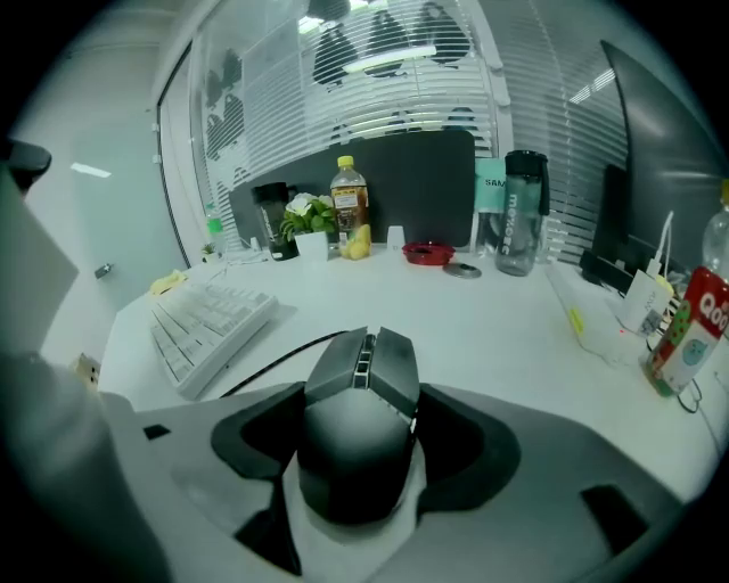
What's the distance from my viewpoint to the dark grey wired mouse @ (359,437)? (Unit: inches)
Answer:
roughly 2.7 in
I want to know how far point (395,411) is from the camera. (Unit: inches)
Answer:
roughly 3.0 in
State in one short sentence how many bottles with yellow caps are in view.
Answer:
There are two bottles with yellow caps.
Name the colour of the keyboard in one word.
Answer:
White
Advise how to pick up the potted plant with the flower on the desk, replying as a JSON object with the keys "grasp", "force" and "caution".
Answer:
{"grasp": "hold the pot by its sides", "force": "gentle but firm", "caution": "keep it upright and avoid crushing the leaves or flower"}
